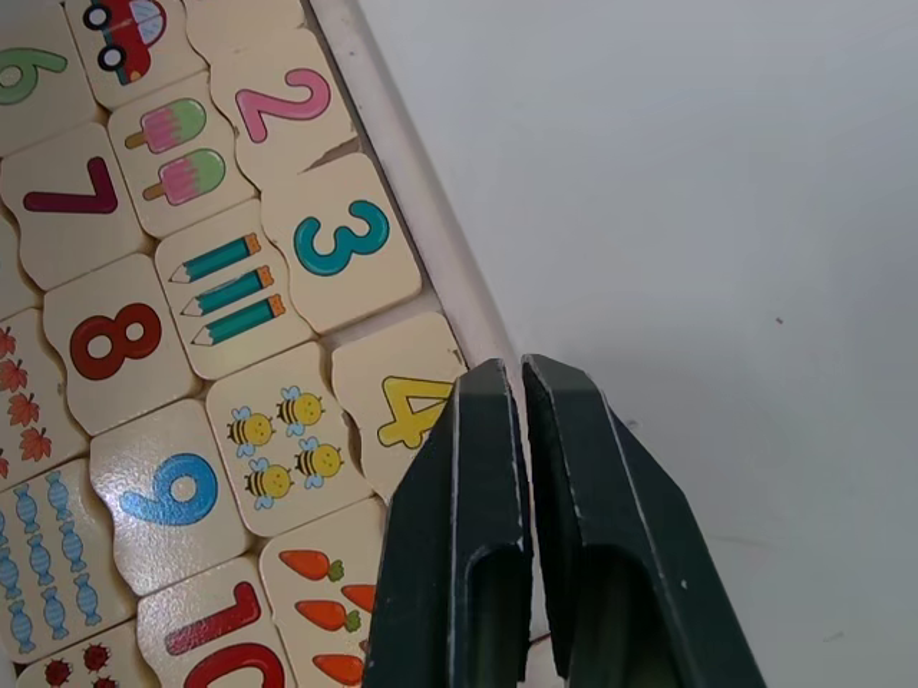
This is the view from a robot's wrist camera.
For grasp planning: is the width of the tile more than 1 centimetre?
Yes.
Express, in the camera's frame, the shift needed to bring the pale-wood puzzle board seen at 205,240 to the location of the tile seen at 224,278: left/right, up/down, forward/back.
0.5 centimetres to the right, 0.9 centimetres down and 0.2 centimetres back.
